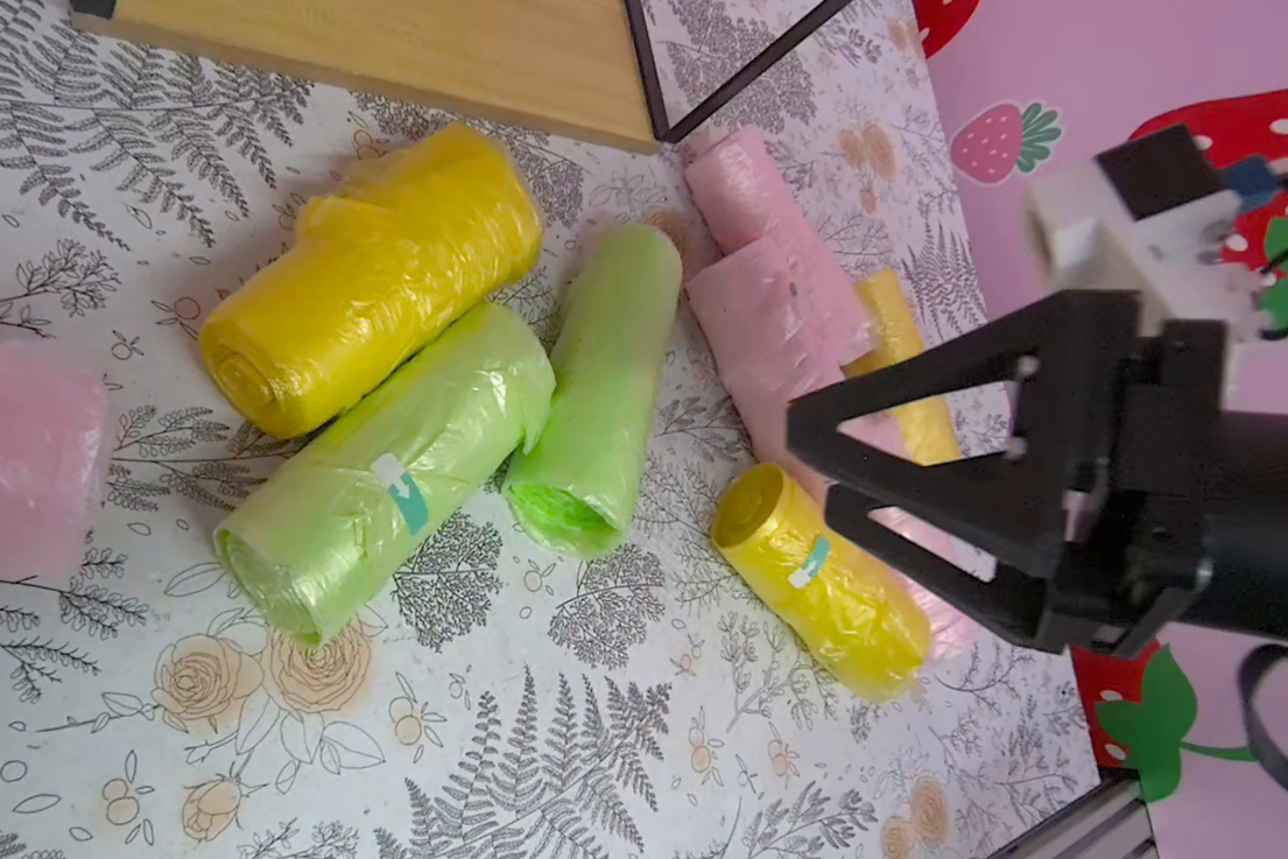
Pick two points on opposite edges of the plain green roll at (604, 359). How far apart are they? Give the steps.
True span ~ 15.4 cm
Opposite edges: (554, 550), (640, 224)
Span in pixels = sqrt((640 - 554)**2 + (550 - 224)**2) = 337 px
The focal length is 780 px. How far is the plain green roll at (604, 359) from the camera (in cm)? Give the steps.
Distance = focal length * true span / span in pixels = 780 * 15.4 / 337 = 35.6 cm
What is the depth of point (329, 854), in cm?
27.2
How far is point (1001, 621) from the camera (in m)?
0.20
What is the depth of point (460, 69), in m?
0.37
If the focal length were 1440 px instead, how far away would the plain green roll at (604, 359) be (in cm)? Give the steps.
Distance = focal length * true span / span in pixels = 1440 * 15.4 / 337 = 65.8 cm
